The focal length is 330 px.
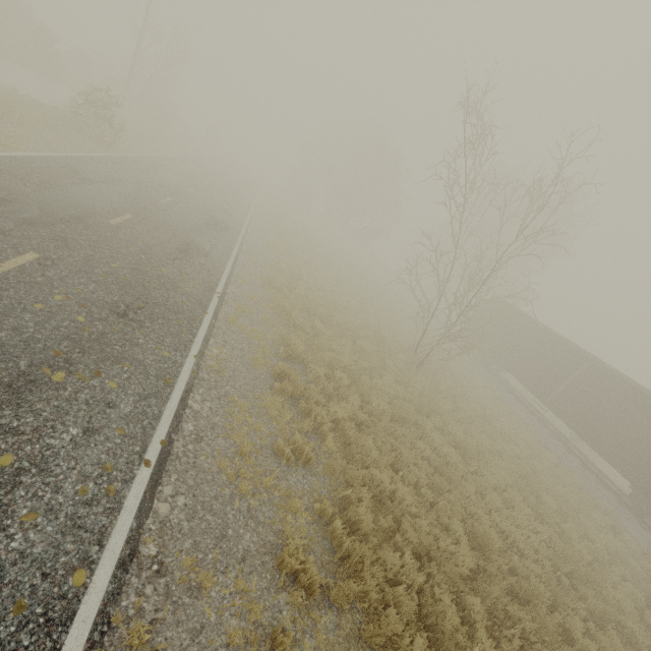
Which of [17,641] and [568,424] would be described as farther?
[568,424]

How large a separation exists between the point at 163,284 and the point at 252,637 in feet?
25.4

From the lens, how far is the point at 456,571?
5.77 metres

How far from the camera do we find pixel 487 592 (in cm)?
625

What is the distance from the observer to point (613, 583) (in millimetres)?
9766

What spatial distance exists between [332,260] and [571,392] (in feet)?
61.0

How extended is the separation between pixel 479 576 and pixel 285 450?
4617mm

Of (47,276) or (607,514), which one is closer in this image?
(47,276)

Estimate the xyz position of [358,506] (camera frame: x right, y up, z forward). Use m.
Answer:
(0.64, -3.47, 6.26)

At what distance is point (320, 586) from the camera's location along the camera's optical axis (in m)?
4.77

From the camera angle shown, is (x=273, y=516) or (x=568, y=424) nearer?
(x=273, y=516)

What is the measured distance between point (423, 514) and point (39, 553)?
22.0 ft

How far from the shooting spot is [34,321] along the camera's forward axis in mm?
5367

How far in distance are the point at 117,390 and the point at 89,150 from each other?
1585 centimetres

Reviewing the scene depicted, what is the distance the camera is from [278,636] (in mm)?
3836

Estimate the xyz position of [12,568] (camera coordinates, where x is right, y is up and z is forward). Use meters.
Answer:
(-2.93, -2.28, 3.05)

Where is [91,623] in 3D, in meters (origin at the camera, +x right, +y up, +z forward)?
(-2.23, -2.83, 3.09)

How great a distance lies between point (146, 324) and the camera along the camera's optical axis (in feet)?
23.0

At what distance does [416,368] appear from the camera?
52.8 ft

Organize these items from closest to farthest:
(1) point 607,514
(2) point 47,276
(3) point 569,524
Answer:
(2) point 47,276 → (3) point 569,524 → (1) point 607,514

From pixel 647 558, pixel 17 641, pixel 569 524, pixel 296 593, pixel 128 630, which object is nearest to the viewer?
pixel 17 641

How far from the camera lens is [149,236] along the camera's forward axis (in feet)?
35.0
